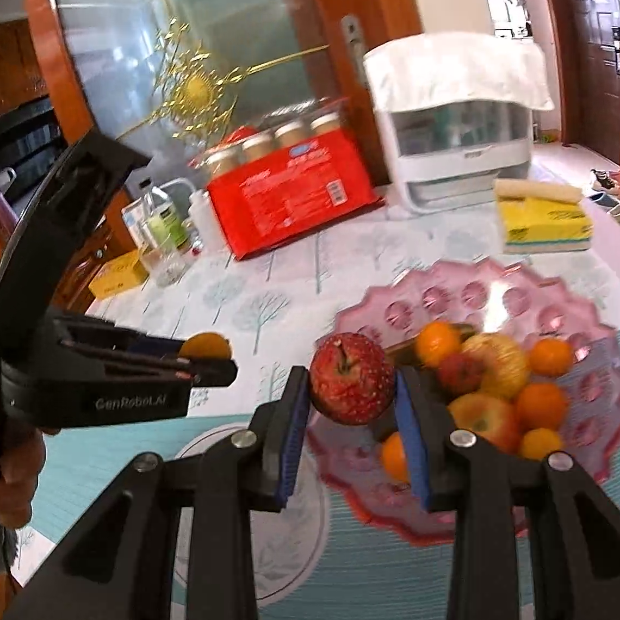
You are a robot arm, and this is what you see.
- how wide the red apple at (351, 371) is?
- approx. 2.8 cm
- Compute the depth of the orange at (439, 340) in camera coordinates.
- approx. 26.5 cm
- Estimate the true distance between the white appliance at (454, 99) and the red apple at (351, 371).
- approx. 43.7 cm
- How far back from the lens is the white appliance at (454, 99)?
- approx. 39.6 cm
